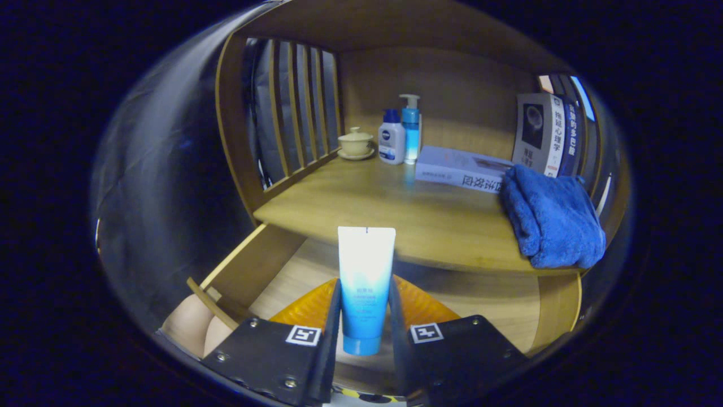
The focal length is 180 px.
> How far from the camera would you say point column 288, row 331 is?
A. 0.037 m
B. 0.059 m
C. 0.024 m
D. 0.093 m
B.
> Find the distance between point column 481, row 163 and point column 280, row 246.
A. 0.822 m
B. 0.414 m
B.
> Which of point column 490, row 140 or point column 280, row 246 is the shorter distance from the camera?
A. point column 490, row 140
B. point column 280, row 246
B.
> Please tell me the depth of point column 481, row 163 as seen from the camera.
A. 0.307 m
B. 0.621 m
A.
